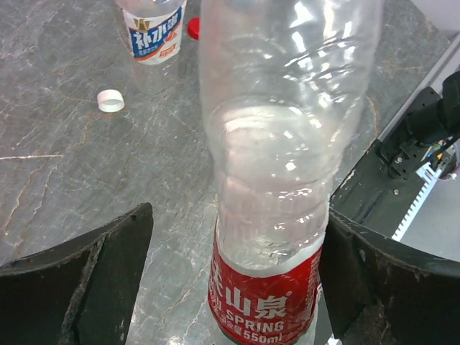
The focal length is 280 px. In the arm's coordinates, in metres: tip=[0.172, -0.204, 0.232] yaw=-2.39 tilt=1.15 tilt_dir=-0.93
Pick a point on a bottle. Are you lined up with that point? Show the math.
Bottle: at (284, 84)
Spot straight below the gripper: (230, 210)
Offset right in the picture ≈ -0.003 m
Offset up in the picture ≈ 0.025 m
Picture right, in the arm's axes = (cos(yaw), sin(yaw)) = (cos(-2.39), sin(-2.39)) = (-0.731, -0.683)
Picture up, in the arm's axes = (-sin(yaw), cos(yaw)) = (0.683, -0.731)
Move = offset right × picture right + offset up × picture up = -0.003 × (-0.731, -0.683) + 0.025 × (0.683, -0.731) = (0.019, -0.016) m
New position = tip + move = (0.172, -0.204) + (0.019, -0.016) = (0.191, -0.220) m
Length of the move = √(0.019² + (-0.016)²) = 0.025 m
Lined up (within 0.02 m)? 0.025 ≥ 0.02, so no
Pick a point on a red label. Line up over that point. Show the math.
Red label: at (256, 310)
Spot straight below the gripper: (230, 210)
Offset right in the picture ≈ -0.002 m
Offset up in the picture ≈ -0.040 m
Picture right, in the arm's axes = (cos(yaw), sin(yaw)) = (cos(-2.39), sin(-2.39)) = (-0.731, -0.683)
Picture up, in the arm's axes = (-sin(yaw), cos(yaw)) = (0.683, -0.731)
Move = offset right × picture right + offset up × picture up = -0.002 × (-0.731, -0.683) + (-0.040) × (0.683, -0.731) = (-0.026, 0.031) m
New position = tip + move = (0.172, -0.204) + (-0.026, 0.031) = (0.146, -0.173) m
Length of the move = √((-0.026)² + 0.031²) = 0.040 m
Lined up to begin with (within 0.02 m)? 0.040 ≥ 0.02, so no
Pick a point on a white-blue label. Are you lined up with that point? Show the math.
White-blue label: at (155, 36)
Spot straight below the gripper: (230, 210)
Offset right in the picture ≈ -0.053 m
Offset up in the picture ≈ 0.180 m
Picture right, in the arm's axes = (cos(yaw), sin(yaw)) = (cos(-2.39), sin(-2.39)) = (-0.731, -0.683)
Picture up, in the arm's axes = (-sin(yaw), cos(yaw)) = (0.683, -0.731)
Move = offset right × picture right + offset up × picture up = -0.053 × (-0.731, -0.683) + 0.180 × (0.683, -0.731) = (0.162, -0.095) m
New position = tip + move = (0.172, -0.204) + (0.162, -0.095) = (0.334, -0.299) m
Length of the move = √(0.162² + (-0.095)²) = 0.188 m
Lined up (within 0.02 m)? 0.188 ≥ 0.02, so no
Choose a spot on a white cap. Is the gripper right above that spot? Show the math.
White cap: at (111, 102)
Spot straight below the gripper: (230, 210)
Offset right in the picture ≈ -0.108 m
Offset up in the picture ≈ 0.157 m
Picture right, in the arm's axes = (cos(yaw), sin(yaw)) = (cos(-2.39), sin(-2.39)) = (-0.731, -0.683)
Picture up, in the arm's axes = (-sin(yaw), cos(yaw)) = (0.683, -0.731)
Move = offset right × picture right + offset up × picture up = -0.108 × (-0.731, -0.683) + 0.157 × (0.683, -0.731) = (0.186, -0.041) m
New position = tip + move = (0.172, -0.204) + (0.186, -0.041) = (0.358, -0.245) m
Length of the move = √(0.186² + (-0.041)²) = 0.190 m
Lined up (within 0.02 m)? 0.190 ≥ 0.02, so no
